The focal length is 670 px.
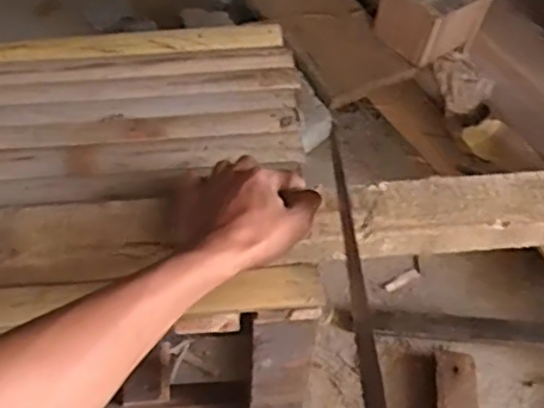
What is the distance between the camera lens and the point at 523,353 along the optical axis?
3.136 ft

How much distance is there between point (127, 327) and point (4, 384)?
0.089 m

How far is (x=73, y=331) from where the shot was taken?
386 mm

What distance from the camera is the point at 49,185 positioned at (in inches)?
25.09

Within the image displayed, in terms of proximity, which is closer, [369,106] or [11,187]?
[11,187]

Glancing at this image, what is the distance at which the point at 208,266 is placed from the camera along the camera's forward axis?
1.556ft

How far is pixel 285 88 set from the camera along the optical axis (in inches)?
28.69

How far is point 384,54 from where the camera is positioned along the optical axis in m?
1.280

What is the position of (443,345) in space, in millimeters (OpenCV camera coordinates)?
(243, 204, 962)

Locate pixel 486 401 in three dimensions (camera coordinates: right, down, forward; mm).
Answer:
(295, 276, 933)

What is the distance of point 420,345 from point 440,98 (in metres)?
0.486

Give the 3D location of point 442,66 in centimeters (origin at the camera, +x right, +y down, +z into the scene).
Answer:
(30.5, -24.8, 125.2)

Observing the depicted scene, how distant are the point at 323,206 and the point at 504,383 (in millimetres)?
517

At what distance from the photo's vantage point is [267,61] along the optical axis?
754 mm

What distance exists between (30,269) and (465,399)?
0.615 meters

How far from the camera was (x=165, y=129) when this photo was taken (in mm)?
688

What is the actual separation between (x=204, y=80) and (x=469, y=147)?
1.947 feet

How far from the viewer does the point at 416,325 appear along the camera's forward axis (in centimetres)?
96.9

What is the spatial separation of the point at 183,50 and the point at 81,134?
158 mm
